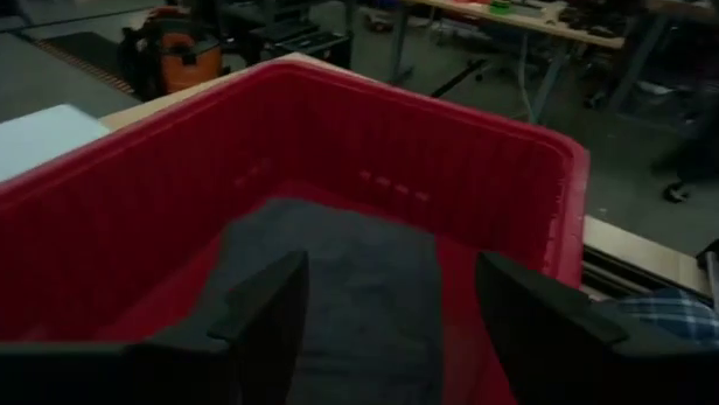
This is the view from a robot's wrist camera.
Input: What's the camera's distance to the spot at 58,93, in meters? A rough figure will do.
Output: 2.71
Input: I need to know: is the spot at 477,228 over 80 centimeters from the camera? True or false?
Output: False
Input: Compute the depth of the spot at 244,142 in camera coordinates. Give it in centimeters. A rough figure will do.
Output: 52
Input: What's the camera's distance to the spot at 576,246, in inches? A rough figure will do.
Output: 11
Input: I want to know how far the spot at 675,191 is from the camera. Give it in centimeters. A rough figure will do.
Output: 222
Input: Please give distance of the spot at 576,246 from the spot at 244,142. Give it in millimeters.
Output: 417
